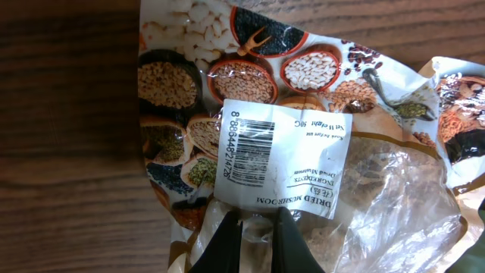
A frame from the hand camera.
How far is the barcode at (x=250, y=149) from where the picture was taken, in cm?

8.0 centimeters

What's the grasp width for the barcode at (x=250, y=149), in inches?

0.4 inches

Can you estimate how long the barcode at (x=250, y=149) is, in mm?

22 millimeters

